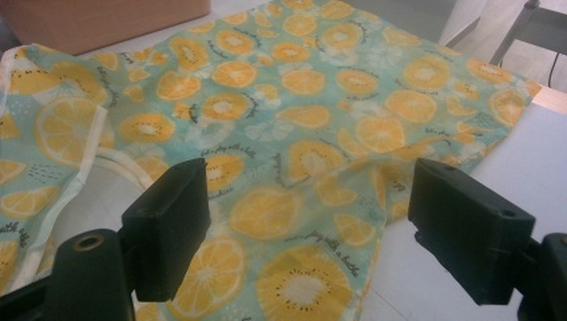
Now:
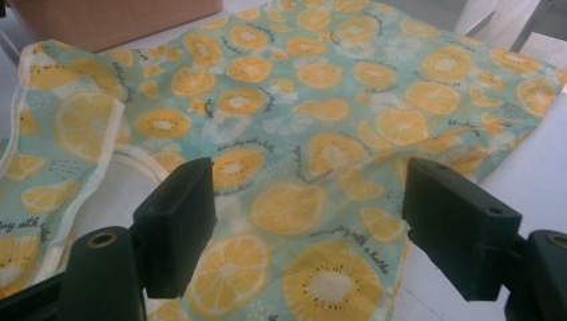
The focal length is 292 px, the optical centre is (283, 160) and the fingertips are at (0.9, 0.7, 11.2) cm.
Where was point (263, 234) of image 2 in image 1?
[240, 238]
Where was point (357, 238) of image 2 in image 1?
[330, 243]
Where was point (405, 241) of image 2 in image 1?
[376, 245]
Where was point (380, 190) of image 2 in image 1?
[354, 197]
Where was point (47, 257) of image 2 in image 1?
[26, 262]
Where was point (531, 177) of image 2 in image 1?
[498, 184]
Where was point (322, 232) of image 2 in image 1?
[297, 237]
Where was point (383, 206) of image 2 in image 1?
[355, 212]
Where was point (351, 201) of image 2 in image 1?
[325, 207]
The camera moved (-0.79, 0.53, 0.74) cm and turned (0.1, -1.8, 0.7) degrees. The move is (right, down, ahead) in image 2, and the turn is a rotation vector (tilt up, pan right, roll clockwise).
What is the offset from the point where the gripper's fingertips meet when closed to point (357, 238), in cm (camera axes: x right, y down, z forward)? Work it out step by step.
In image 1: (330, 243)
Lens distortion: small
With the camera's turn undone = (330, 243) rotated by (-0.1, 1.8, -0.7) degrees = (341, 243)
Shift in x = 341 - 357 = -16 px
Pixels from centre = 341 - 283 = 58 px
Depth = (focal length × move right - pixels from centre × move ahead) / shift = (292 × (-0.79) - 58 × 0.74) / (-16) = (-230.68 - 42.92) / (-16) = -273.6 / (-16) = 17.1 cm
Right of the camera = (x - centre x) × depth / focal length = (357 - 283) × 17.1 / 292 = 4.3 cm
Down from the camera = (y - centre y) × depth / focal length = (238 - 160) × 17.1 / 292 = 4.6 cm
From the fingertips = (right, down, depth) - fingertips = (4.3, 4.6, 17.1) - (0.9, 0.7, 11.2) = (3.4, 3.9, 5.9) cm
Between the fingers? no
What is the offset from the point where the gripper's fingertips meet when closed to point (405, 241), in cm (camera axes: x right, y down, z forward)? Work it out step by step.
In image 1: (376, 245)
Lens distortion: small
With the camera's turn undone = (376, 245) rotated by (-0.1, 1.8, -0.7) degrees = (387, 245)
Shift in x = 387 - 405 = -18 px
Pixels from centre = 387 - 283 = 104 px
Depth = (focal length × move right - pixels from centre × move ahead) / shift = (292 × (-0.79) - 104 × 0.74) / (-18) = (-230.68 - 76.96) / (-18) = -307.64 / (-18) = 17.1 cm
Right of the camera = (x - centre x) × depth / focal length = (405 - 283) × 17.1 / 292 = 7.1 cm
Down from the camera = (y - centre y) × depth / focal length = (241 - 160) × 17.1 / 292 = 4.7 cm
From the fingertips = (right, down, depth) - fingertips = (7.1, 4.7, 17.1) - (0.9, 0.7, 11.2) = (6.2, 4.0, 5.9) cm
Between the fingers? no
